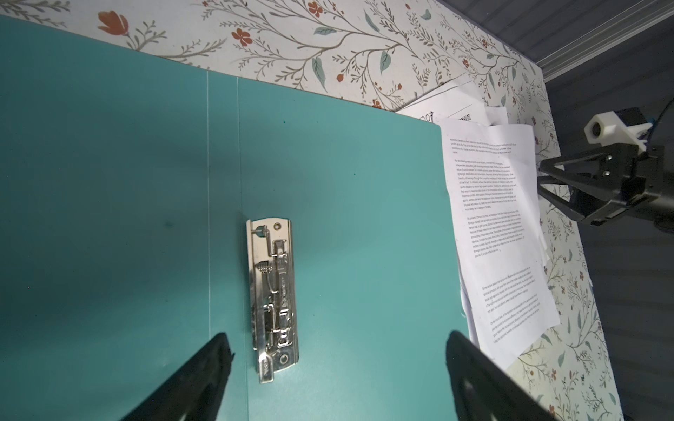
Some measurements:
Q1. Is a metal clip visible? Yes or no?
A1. Yes

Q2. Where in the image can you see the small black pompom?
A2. Not in view

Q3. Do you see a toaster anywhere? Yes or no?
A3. No

